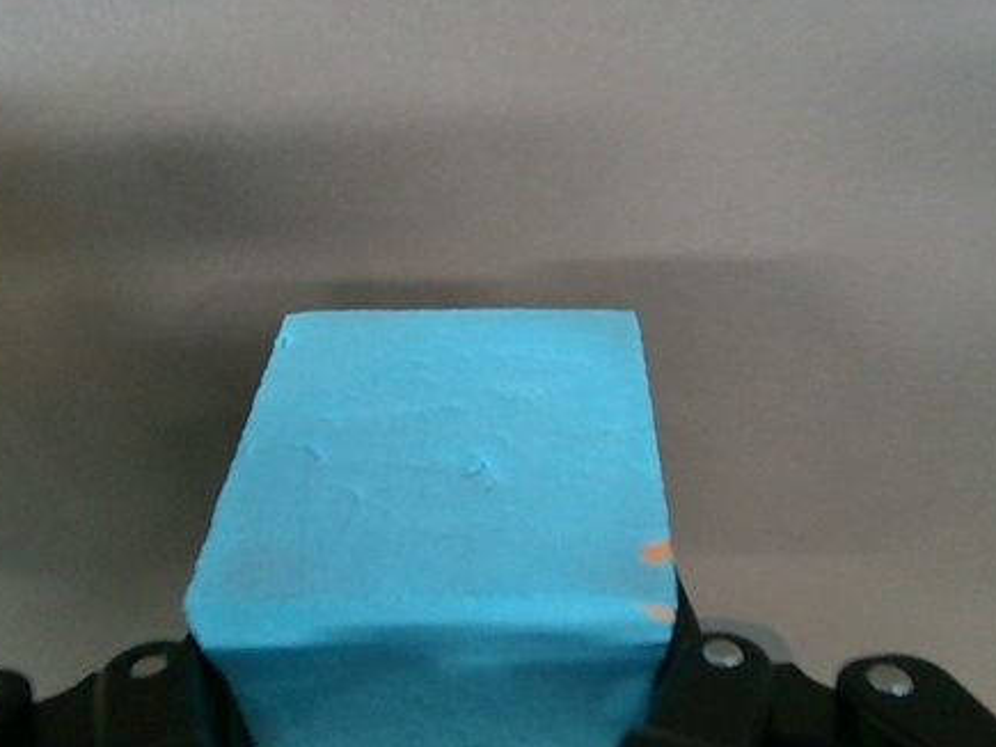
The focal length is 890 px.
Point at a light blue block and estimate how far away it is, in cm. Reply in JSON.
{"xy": [431, 599], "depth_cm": 11.5}
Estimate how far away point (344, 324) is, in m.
0.162
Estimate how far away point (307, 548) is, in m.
0.121
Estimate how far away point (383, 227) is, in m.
0.218
